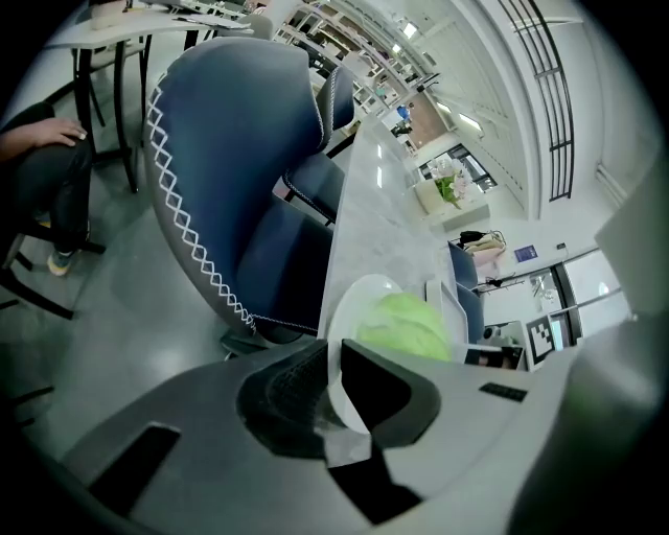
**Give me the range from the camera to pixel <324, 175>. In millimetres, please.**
about 680 millimetres

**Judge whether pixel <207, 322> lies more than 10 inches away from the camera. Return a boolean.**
true

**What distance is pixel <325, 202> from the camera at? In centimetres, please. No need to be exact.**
about 63 centimetres

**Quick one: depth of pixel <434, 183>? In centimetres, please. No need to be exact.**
about 46 centimetres

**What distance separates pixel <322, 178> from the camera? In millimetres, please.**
about 661 millimetres

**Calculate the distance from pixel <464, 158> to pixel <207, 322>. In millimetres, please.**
about 7063 millimetres

